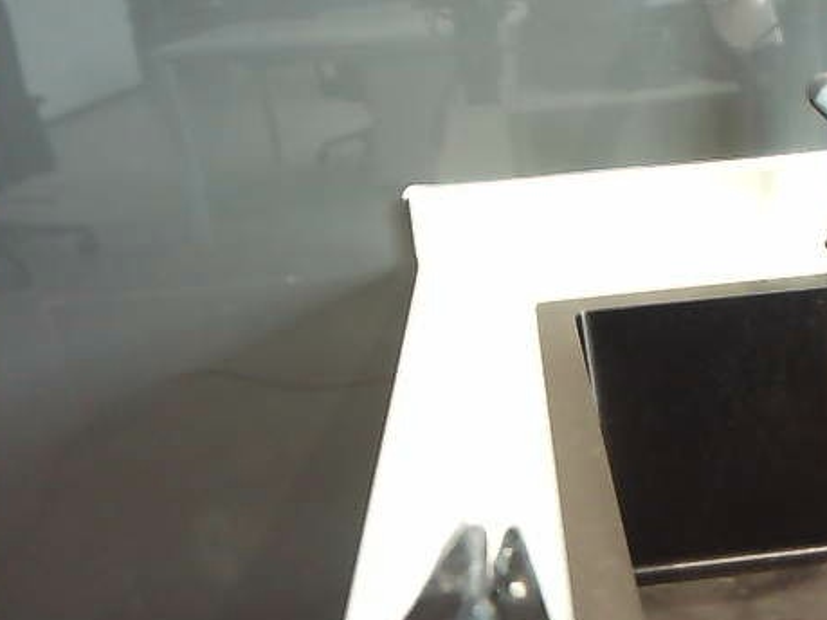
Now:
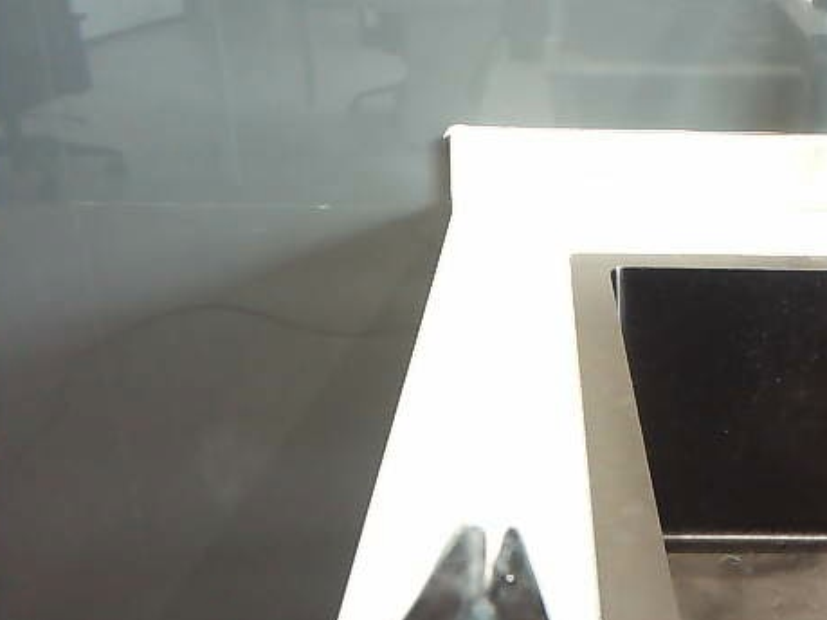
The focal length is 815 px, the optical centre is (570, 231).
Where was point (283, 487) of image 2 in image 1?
[282, 560]
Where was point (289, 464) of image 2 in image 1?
[285, 536]
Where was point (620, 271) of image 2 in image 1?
[585, 315]
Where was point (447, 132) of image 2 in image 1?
[405, 193]
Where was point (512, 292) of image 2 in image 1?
[482, 350]
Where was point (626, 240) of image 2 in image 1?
[588, 283]
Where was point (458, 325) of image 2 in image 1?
[431, 391]
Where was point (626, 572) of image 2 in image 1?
out of view
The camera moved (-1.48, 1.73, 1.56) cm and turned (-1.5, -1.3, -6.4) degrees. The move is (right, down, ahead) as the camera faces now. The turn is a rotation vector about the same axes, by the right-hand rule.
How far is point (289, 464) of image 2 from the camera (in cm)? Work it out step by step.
Same point in image 1: (285, 536)
Lens distortion: small
Corrected for the turn = (285, 536) rotated by (1.5, 1.3, 6.4) degrees = (278, 478)
Shift in y = 478 - 464 = 14 px
Pixels from centre = 478 - 231 = 247 px
Depth = (focal length * move down - pixels from centre * move ahead) / shift = (815 * 1.73 - 247 * 1.56) / 14 = (1409.95 - 385.32) / 14 = 1024.63 / 14 = 73.2 cm
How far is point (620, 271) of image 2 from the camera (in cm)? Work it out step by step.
Same point in image 1: (585, 315)
Lens distortion: small
Corrected for the turn = (585, 315) rotated by (1.5, 1.3, 6.4) degrees = (595, 296)
Shift in x = 595 - 620 = -25 px
Pixels from centre = 595 - 570 = 25 px
Depth = (focal length * move right - pixels from centre * move ahead) / shift = (815 * (-1.48) - 25 * 1.56) / (-25) = (-1206.2 - 39) / (-25) = -1245.2 / (-25) = 49.8 cm
